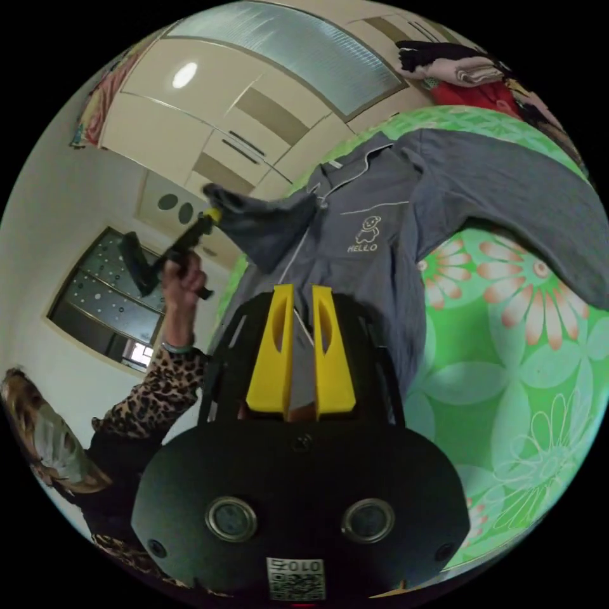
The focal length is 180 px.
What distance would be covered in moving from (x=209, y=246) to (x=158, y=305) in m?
1.058

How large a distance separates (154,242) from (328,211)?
9.186 ft

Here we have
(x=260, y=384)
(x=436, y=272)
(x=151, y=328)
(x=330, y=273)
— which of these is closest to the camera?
(x=260, y=384)

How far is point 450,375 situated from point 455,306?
6.3cm

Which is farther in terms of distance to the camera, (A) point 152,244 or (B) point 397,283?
(A) point 152,244

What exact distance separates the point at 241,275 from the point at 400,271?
657 millimetres

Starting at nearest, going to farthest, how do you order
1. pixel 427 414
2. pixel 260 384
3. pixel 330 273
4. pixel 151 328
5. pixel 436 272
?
pixel 260 384 < pixel 427 414 < pixel 436 272 < pixel 330 273 < pixel 151 328

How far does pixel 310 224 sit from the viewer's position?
399 mm

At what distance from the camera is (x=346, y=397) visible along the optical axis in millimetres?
63

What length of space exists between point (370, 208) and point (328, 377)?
1.004ft

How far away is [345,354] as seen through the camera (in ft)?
0.259

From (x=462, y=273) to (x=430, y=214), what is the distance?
3.14 inches

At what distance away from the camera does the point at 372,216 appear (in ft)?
0.846

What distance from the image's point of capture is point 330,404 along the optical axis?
6.1cm

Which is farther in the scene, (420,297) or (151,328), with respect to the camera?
(151,328)

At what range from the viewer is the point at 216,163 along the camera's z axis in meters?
0.821

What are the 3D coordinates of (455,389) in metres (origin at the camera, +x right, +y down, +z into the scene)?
(0.123, 0.064, 0.107)

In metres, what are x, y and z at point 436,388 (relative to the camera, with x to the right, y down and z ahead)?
(0.112, 0.066, 0.120)

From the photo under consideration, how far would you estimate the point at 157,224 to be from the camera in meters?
1.788

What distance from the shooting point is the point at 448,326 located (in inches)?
5.19

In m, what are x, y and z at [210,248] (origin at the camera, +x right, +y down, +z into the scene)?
(-1.367, -0.895, 2.231)

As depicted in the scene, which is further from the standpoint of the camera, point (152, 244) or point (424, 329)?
point (152, 244)

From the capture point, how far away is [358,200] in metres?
0.303
